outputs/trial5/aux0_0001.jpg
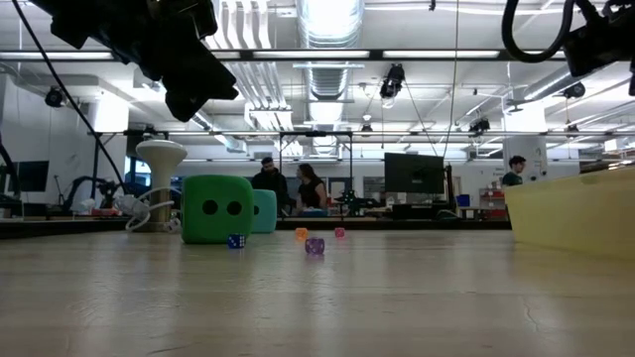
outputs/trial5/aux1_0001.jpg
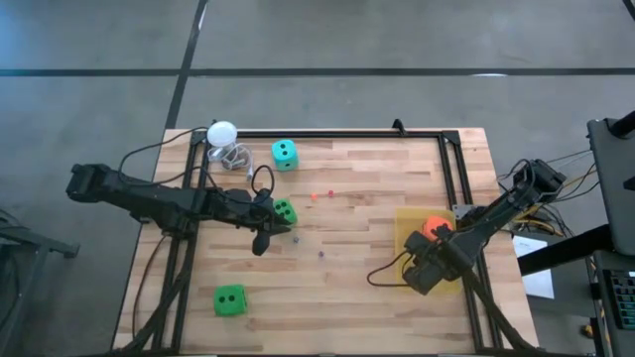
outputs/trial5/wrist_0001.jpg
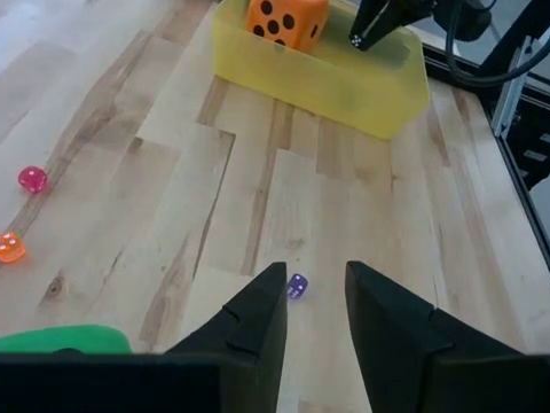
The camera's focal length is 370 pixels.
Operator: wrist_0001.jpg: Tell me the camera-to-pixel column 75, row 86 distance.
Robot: 36.1 cm.
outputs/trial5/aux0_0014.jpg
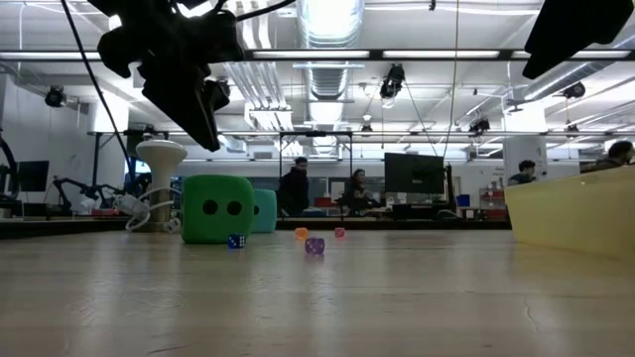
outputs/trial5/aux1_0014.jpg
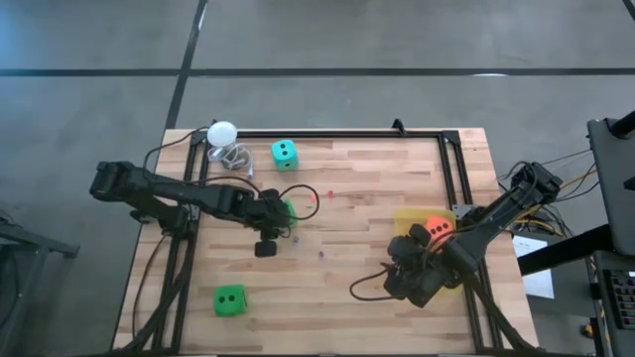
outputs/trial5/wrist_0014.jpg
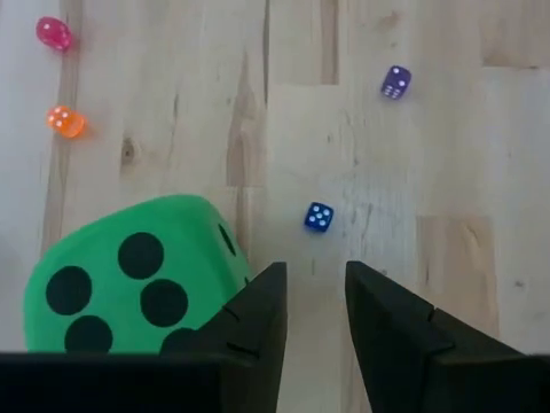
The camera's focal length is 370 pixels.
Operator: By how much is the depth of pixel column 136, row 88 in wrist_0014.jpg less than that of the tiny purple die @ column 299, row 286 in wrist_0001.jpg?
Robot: 4.8 cm.
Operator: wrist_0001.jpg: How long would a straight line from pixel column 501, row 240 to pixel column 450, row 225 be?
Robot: 6.5 cm.
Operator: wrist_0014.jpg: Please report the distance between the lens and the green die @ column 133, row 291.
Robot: 13.3 cm.
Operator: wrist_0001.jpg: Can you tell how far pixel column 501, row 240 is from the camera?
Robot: 40.2 cm.
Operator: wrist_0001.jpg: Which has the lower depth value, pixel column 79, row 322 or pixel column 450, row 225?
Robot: Pixel column 79, row 322.
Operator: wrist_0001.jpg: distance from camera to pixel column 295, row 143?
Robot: 40.1 cm.
